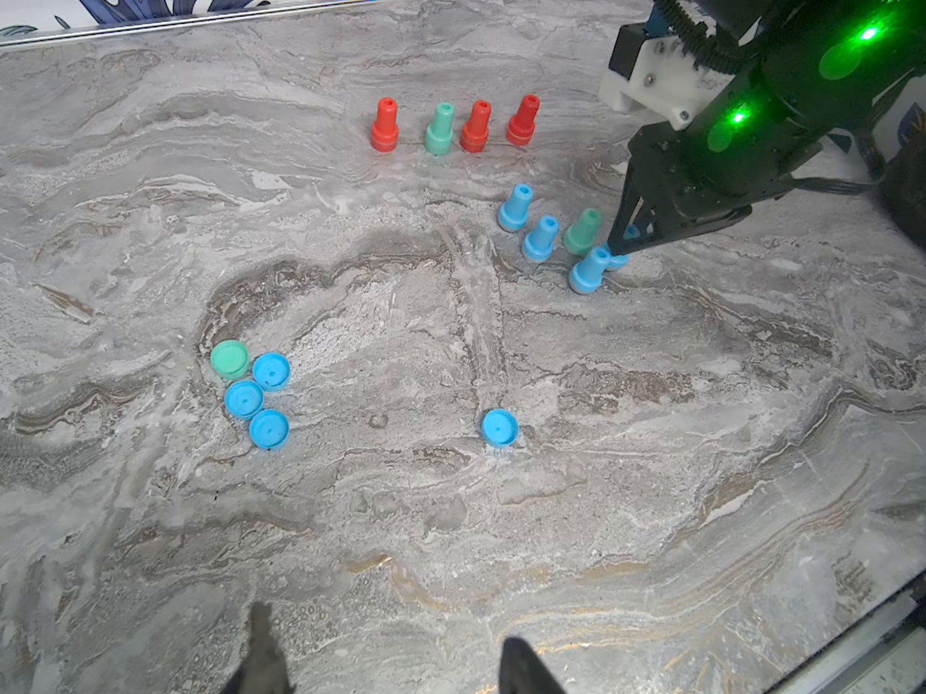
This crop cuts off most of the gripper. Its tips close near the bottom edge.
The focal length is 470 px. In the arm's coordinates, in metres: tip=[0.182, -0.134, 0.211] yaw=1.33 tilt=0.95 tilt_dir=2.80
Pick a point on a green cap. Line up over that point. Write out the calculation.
Green cap: at (230, 360)
Where the gripper would land: (346, 659)
Gap right in the image ≈ -0.091 m
Gap up in the image ≈ 0.178 m
Image right, in the arm's axes = (cos(yaw), sin(yaw)) = (cos(1.33), sin(1.33)) = (0.238, 0.971)
Image up, in the arm's axes = (-sin(yaw), cos(yaw)) = (-0.971, 0.238)
Move = gap right × image right + gap up × image up = -0.091 × (0.238, 0.971) + 0.178 × (-0.971, 0.238) = (-0.194, -0.046) m
Goal = tip + move = (0.182, -0.134) + (-0.194, -0.046) = (-0.012, -0.180) m
Length of the move = √((-0.194)² + (-0.046)²) = 0.199 m
Lined up already (within 0.02 m)? 0.199 ≥ 0.02, so no
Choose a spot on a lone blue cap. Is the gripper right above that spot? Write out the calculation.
Lone blue cap: at (499, 427)
Where the gripper would land: (346, 659)
Gap right in the image ≈ 0.105 m
Gap up in the image ≈ 0.141 m
Image right, in the arm's axes = (cos(yaw), sin(yaw)) = (cos(1.33), sin(1.33)) = (0.238, 0.971)
Image up, in the arm's axes = (-sin(yaw), cos(yaw)) = (-0.971, 0.238)
Move = gap right × image right + gap up × image up = 0.105 × (0.238, 0.971) + 0.141 × (-0.971, 0.238) = (-0.112, 0.136) m
Goal = tip + move = (0.182, -0.134) + (-0.112, 0.136) = (0.070, 0.002) m
Length of the move = √((-0.112)² + 0.136²) = 0.176 m
Lined up (within 0.02 m)? 0.176 ≥ 0.02, so no
